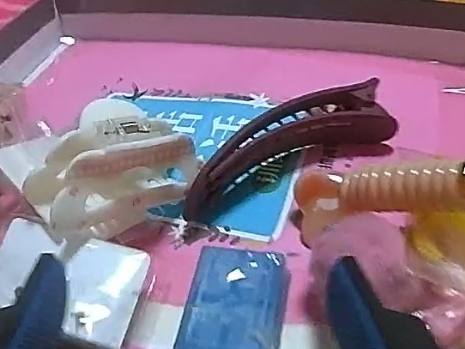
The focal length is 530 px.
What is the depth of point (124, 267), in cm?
18.2
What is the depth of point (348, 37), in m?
0.296
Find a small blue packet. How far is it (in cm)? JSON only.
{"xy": [232, 316], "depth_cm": 15.4}
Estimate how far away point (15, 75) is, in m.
0.337
